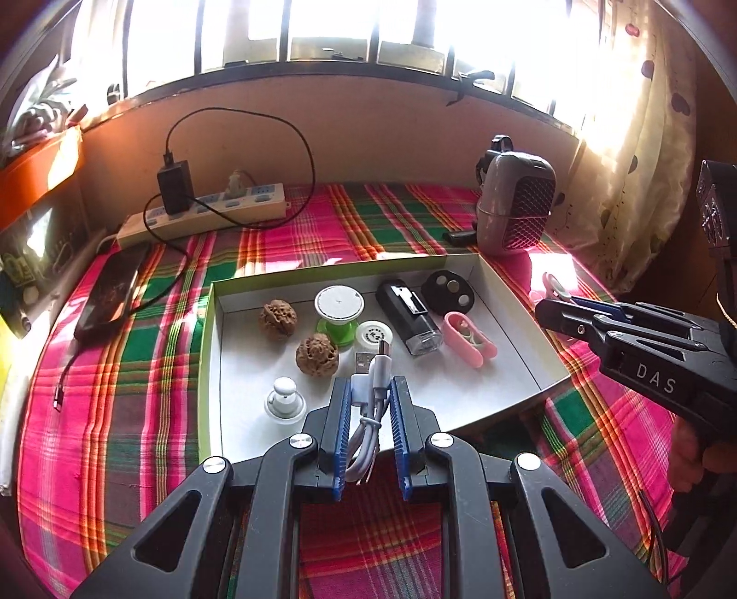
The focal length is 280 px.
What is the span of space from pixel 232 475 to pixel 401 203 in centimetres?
41.7

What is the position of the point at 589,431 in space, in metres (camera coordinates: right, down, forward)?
(0.183, 0.098, 0.166)

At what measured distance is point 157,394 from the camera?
6.32 inches

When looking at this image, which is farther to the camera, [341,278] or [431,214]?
[431,214]

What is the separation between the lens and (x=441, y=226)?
14.73 inches

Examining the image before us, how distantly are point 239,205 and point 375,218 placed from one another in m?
0.18

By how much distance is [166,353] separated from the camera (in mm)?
184

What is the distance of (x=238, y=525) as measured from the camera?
5.7 cm

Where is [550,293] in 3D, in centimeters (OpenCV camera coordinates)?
(11.4, -1.3, 15.2)

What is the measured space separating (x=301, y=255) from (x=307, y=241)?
28 millimetres

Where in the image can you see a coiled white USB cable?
[369,406]

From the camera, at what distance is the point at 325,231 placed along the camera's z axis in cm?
32.9

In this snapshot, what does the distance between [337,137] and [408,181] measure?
15.7 centimetres

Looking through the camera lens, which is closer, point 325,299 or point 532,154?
point 325,299

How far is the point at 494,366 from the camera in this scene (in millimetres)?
208

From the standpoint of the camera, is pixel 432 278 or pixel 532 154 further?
pixel 532 154

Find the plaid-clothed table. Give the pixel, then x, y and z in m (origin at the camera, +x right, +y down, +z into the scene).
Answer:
(138, 350), at (-0.195, 0.032, 0.182)

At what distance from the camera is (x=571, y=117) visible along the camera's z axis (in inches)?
16.67

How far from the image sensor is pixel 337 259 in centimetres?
28.7
